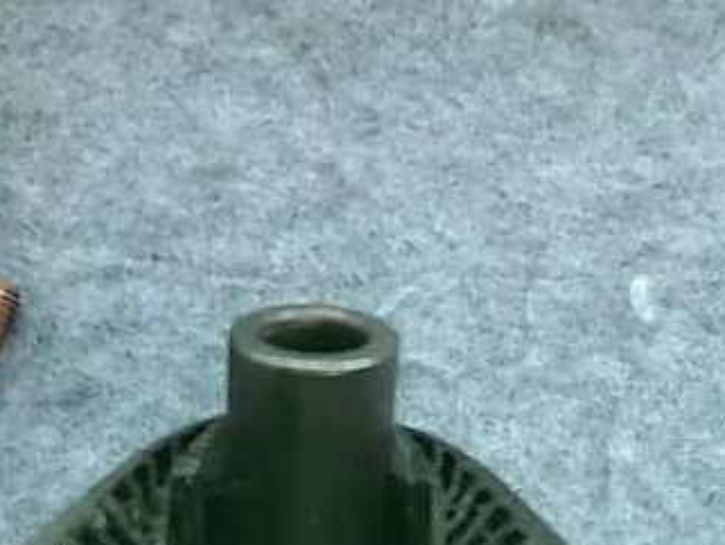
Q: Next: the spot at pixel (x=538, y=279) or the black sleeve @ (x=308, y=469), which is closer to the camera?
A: Should be the black sleeve @ (x=308, y=469).
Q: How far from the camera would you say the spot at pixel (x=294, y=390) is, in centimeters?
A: I'd estimate 10.4 centimeters.
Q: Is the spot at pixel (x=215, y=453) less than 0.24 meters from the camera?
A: yes
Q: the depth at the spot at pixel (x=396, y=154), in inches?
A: Close to 8.4 inches.
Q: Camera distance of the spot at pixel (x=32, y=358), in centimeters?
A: Approximately 20.2 centimeters.
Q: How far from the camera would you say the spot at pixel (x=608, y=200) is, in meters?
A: Roughly 0.209 meters from the viewpoint.
